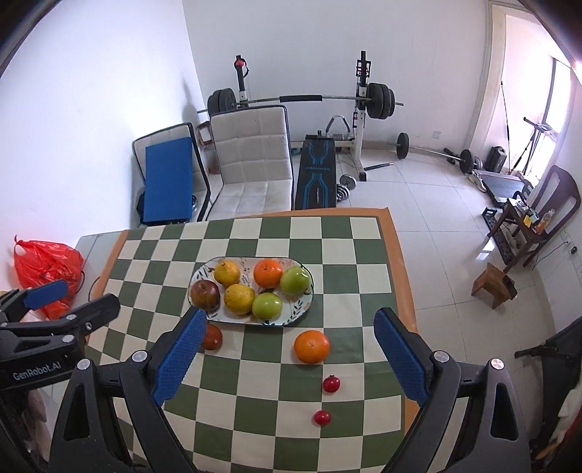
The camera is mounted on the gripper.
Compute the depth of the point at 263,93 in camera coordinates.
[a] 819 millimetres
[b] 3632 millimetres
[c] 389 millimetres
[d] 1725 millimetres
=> [d] 1725 millimetres
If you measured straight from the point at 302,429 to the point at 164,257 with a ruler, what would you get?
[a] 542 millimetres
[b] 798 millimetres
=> [a] 542 millimetres
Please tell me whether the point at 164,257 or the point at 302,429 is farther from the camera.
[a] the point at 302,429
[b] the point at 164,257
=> [b] the point at 164,257
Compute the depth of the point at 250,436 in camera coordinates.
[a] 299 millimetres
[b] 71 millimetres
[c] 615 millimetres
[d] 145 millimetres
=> [a] 299 millimetres
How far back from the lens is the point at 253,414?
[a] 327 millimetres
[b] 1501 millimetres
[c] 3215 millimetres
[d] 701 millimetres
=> [a] 327 millimetres
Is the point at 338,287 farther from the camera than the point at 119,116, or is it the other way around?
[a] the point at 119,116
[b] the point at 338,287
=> [a] the point at 119,116
